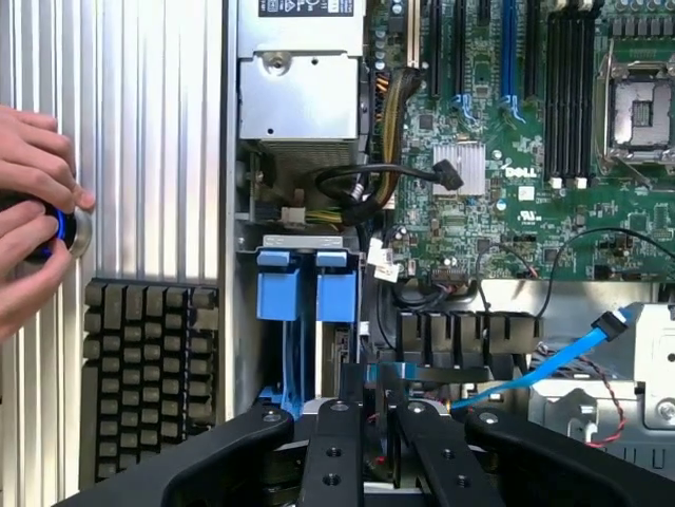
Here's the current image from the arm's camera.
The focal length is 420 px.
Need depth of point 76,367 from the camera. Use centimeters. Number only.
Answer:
40.6
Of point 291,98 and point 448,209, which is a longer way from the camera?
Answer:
point 448,209
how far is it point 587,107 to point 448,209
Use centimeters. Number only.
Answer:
14.6
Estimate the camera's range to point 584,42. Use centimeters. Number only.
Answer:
35.0
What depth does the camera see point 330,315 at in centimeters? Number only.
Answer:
23.1
